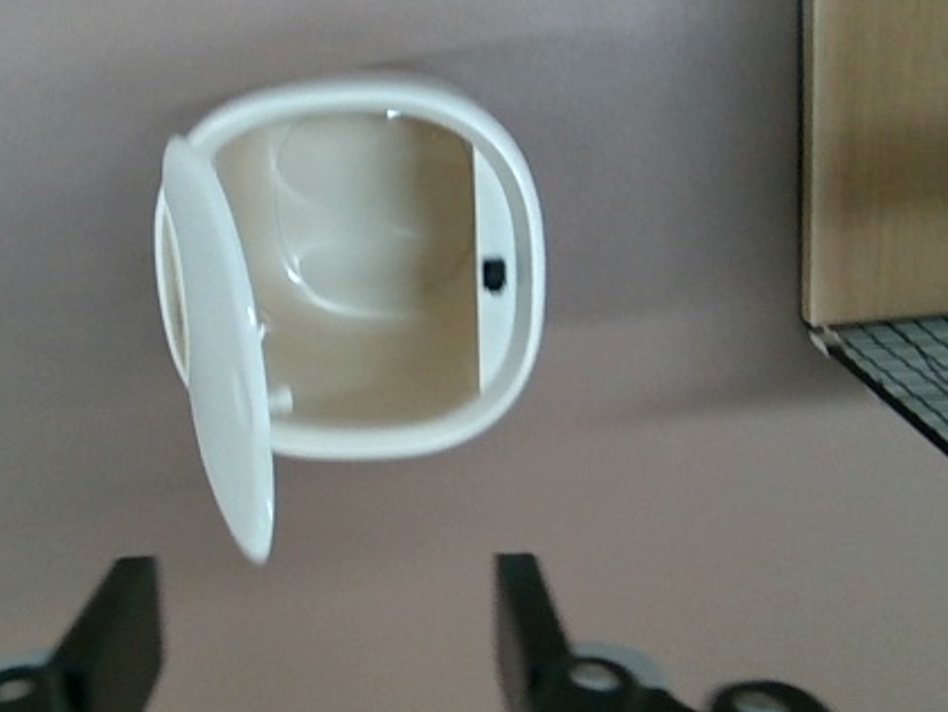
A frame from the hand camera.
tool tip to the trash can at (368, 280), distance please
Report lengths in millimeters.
283 millimeters

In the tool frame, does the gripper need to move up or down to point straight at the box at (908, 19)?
up

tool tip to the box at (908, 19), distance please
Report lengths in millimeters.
357 millimeters

